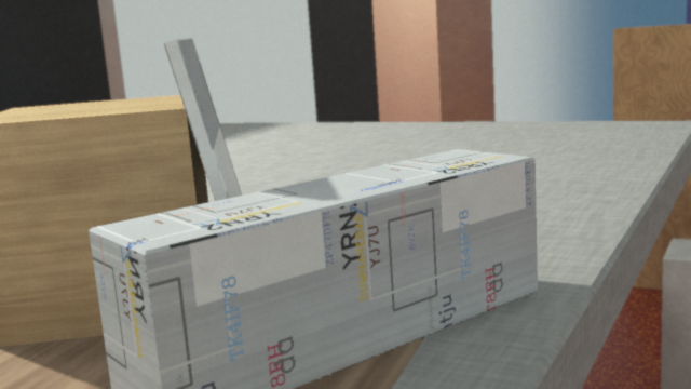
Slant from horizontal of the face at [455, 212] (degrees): 90 deg
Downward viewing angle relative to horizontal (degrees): 12 deg
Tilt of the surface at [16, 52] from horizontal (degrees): 90 deg
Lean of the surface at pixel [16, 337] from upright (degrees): 0 deg
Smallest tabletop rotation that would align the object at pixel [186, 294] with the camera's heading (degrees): 53 deg
